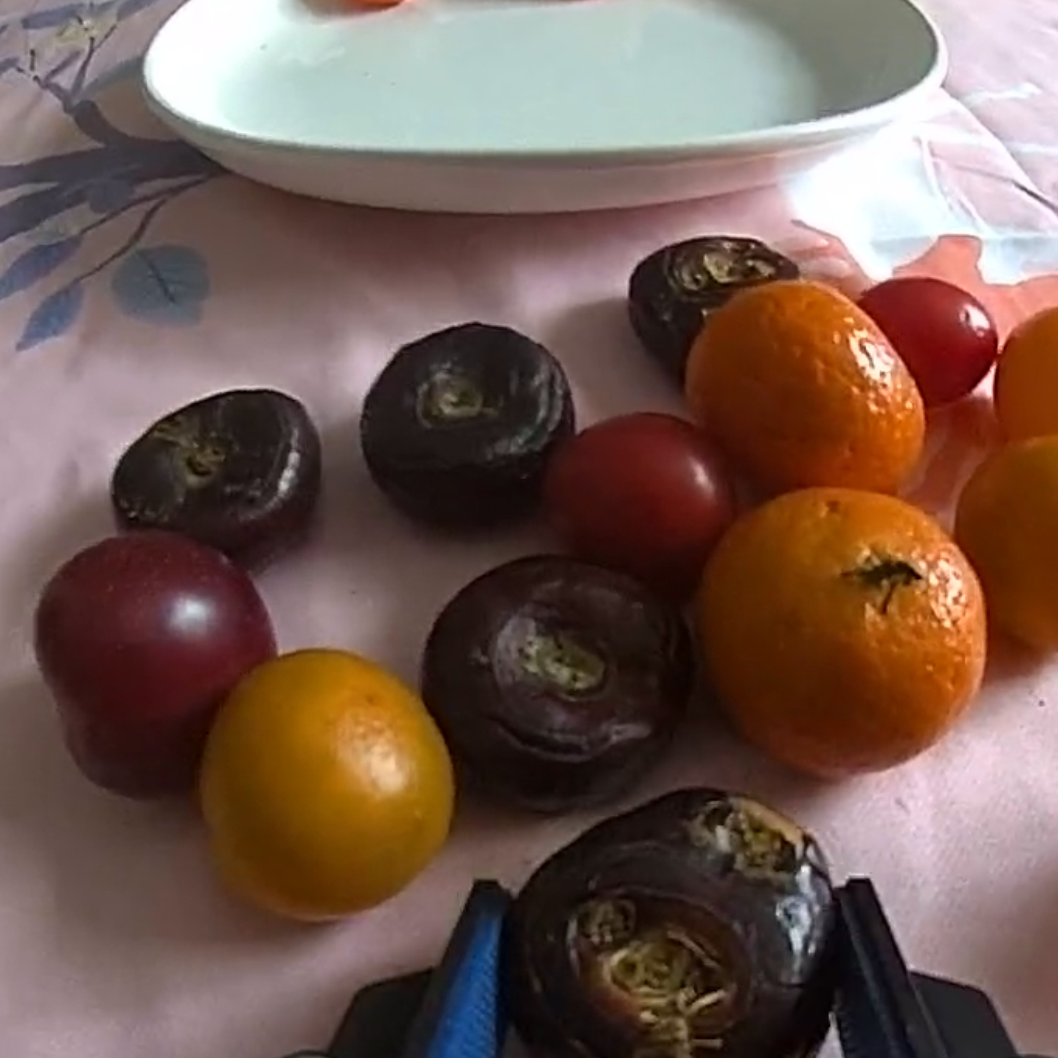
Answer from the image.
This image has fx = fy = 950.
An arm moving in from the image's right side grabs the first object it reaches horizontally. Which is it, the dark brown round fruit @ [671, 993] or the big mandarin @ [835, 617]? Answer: The big mandarin.
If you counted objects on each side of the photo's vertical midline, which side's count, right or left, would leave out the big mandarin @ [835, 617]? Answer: Left.
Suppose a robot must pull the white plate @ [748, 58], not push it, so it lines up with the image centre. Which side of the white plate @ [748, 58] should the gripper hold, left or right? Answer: Left.
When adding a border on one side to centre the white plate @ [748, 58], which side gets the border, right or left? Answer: Right.
